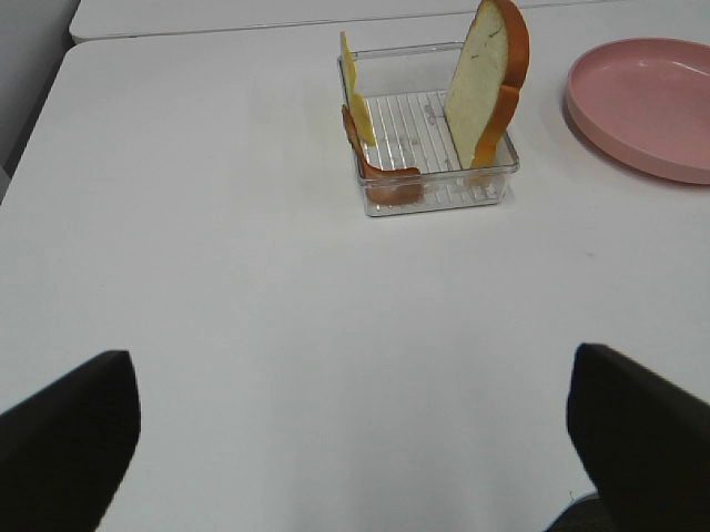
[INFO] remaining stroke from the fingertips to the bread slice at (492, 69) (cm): 36.4
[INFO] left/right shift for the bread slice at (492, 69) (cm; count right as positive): 11.8
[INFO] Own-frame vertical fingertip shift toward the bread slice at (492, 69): up
